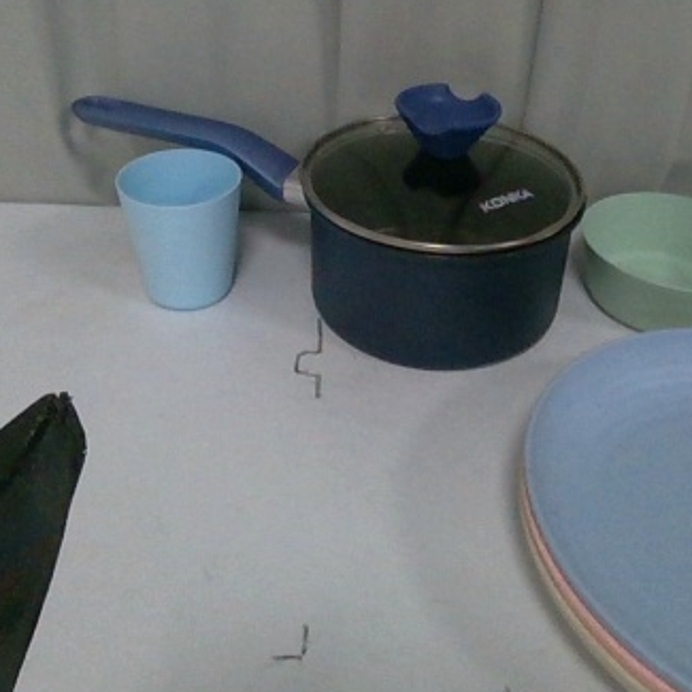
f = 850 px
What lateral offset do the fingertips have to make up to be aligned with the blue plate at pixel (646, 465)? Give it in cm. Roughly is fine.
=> 15 right
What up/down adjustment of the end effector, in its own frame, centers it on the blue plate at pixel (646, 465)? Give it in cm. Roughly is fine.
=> 25 down
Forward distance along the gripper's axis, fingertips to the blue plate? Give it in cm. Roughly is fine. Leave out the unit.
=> 23
